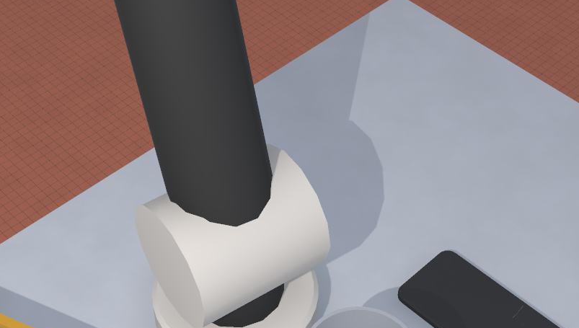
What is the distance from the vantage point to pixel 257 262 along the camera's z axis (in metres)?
0.809

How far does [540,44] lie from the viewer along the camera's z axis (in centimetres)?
260.5

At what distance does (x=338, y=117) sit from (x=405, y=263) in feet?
0.647

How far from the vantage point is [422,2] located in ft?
8.916

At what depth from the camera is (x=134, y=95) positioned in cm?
247.9

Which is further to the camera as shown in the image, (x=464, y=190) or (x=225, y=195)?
(x=464, y=190)

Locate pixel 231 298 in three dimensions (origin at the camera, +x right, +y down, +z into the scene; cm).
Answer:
(-4.4, 10.2, 81.0)

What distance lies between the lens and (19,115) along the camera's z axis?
2.433 m

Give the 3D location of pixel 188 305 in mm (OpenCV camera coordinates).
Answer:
(-78, 110, 830)

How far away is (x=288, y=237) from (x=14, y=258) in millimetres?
293

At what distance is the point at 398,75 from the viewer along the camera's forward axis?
3.748 feet

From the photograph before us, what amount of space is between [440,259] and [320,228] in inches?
6.86

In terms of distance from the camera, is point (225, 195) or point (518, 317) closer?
point (225, 195)

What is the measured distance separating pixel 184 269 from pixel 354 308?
130mm

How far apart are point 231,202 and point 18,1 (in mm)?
2084

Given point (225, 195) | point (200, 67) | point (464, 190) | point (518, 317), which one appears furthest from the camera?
point (464, 190)

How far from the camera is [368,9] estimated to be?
2699 millimetres

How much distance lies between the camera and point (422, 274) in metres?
0.948

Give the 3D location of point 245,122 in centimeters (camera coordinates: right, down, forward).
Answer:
(-3.2, -3.0, 77.2)

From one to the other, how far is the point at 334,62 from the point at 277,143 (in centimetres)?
13.7

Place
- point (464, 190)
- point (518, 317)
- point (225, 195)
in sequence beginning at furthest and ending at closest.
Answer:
point (464, 190) > point (518, 317) > point (225, 195)

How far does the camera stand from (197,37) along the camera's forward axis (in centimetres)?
72.0
